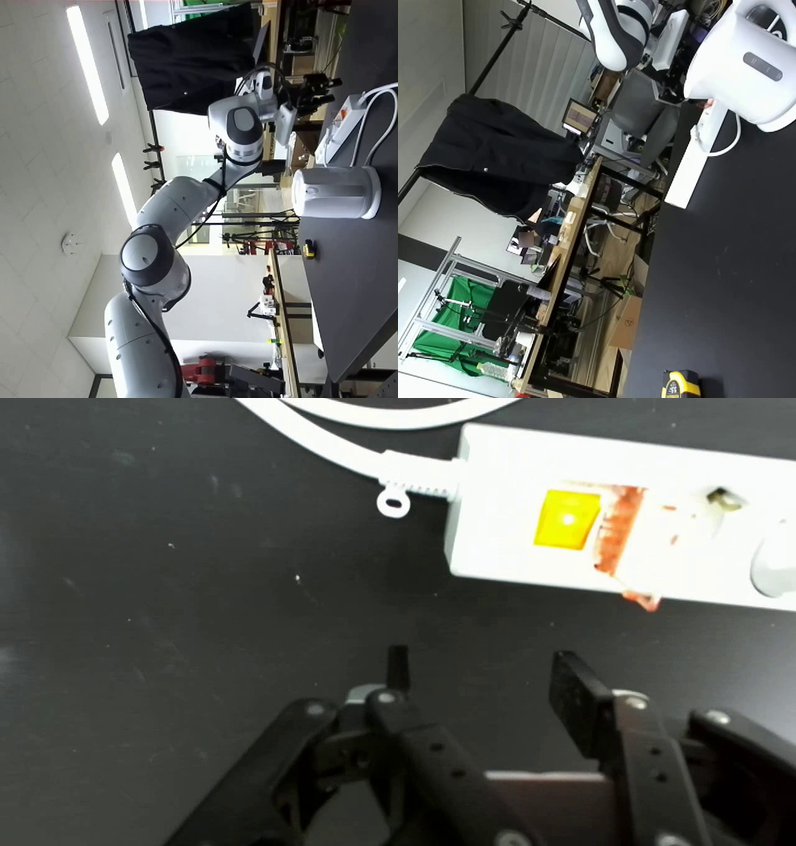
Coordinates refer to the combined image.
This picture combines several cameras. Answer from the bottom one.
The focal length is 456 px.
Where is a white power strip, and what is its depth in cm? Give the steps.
Location: (504, 538)
Edges: (501, 580), (528, 430)
Span in pixels = √((528 - 501)² + (580 - 430)²) = 152 px
Physical span ≈ 5.8 cm
Distance = focal length · physical span / span in pixels = 456 · 5.8 / 152 = 17.4 cm
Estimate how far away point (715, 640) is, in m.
0.232
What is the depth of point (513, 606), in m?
0.223
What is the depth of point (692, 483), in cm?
15.7
